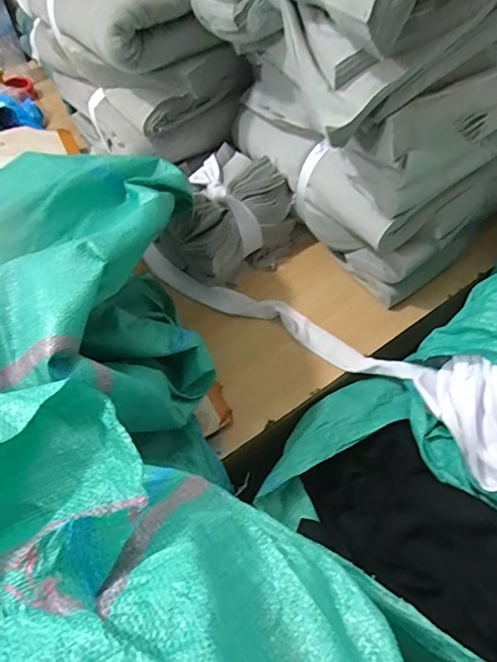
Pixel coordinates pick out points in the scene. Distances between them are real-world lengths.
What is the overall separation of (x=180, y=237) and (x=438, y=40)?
0.442 meters

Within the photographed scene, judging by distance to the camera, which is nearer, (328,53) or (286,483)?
(328,53)

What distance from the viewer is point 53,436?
0.303 metres

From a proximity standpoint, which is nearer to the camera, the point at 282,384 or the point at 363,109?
the point at 363,109

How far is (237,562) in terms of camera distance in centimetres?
30.9

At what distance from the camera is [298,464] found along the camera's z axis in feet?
2.015

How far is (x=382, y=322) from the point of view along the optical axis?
2.587 ft

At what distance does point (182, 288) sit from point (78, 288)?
0.410 meters

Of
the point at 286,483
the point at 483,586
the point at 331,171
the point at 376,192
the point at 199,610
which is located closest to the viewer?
the point at 199,610

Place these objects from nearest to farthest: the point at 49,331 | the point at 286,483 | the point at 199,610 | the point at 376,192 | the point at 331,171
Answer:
the point at 199,610, the point at 49,331, the point at 286,483, the point at 376,192, the point at 331,171

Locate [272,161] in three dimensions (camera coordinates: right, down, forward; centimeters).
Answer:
(4.2, -29.1, 80.4)

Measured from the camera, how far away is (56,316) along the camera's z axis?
0.382 meters

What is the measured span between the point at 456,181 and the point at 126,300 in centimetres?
52.1

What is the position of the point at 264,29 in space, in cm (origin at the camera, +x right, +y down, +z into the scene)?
(2.1, -40.7, 62.8)

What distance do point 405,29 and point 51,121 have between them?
0.909m

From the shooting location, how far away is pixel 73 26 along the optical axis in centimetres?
74.6

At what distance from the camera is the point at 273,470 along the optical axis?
60.4 centimetres

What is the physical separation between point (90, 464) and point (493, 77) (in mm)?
610

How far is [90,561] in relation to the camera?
0.258 metres

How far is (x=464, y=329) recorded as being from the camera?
0.593 m

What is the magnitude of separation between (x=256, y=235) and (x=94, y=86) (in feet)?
1.338

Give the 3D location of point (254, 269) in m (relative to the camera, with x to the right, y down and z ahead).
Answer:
(0.011, -0.113, 0.856)

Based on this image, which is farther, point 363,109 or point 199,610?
point 363,109
